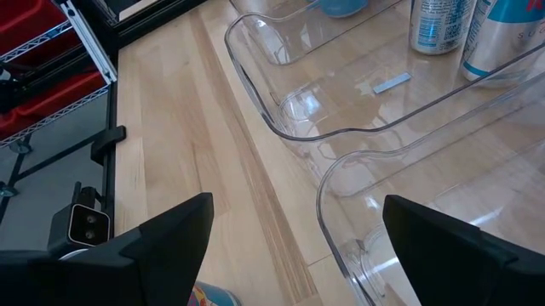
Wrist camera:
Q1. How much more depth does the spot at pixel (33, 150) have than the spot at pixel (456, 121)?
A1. 1765 mm.

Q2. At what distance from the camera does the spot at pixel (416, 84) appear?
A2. 278 mm.

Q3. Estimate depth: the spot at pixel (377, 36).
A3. 336 mm.

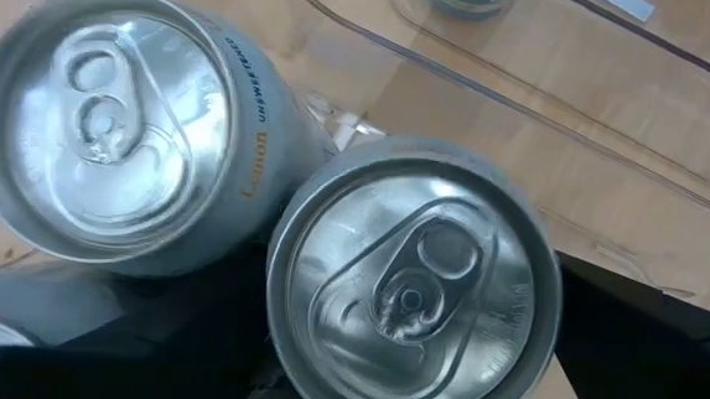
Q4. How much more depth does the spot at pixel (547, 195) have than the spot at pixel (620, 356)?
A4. 120 mm.

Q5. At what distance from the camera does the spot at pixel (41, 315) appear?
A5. 86 mm.

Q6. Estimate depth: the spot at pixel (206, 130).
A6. 81 mm.

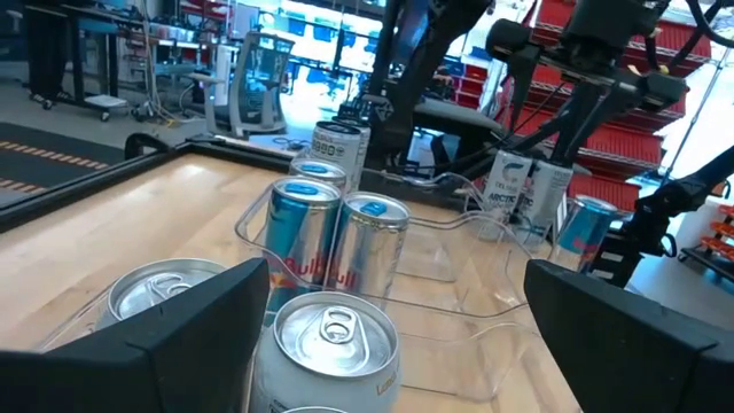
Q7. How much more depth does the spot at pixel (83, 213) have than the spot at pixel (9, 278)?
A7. 119 mm.

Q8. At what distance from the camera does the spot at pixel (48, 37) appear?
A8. 3093 mm.

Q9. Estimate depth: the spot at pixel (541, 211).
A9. 619 mm.

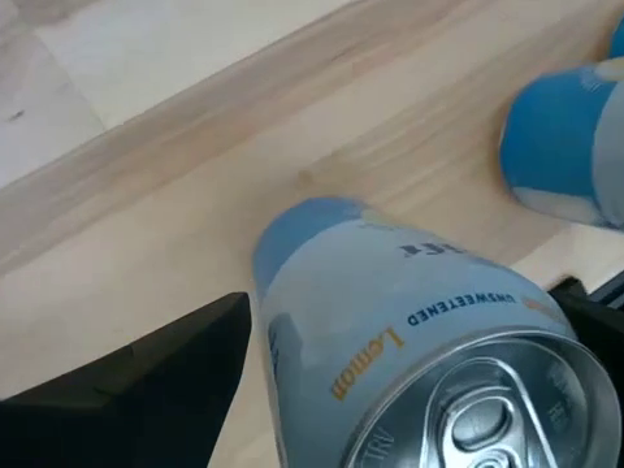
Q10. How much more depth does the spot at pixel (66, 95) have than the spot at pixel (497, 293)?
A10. 84 mm.

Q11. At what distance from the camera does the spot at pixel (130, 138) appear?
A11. 162 mm.

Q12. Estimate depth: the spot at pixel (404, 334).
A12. 68 mm.

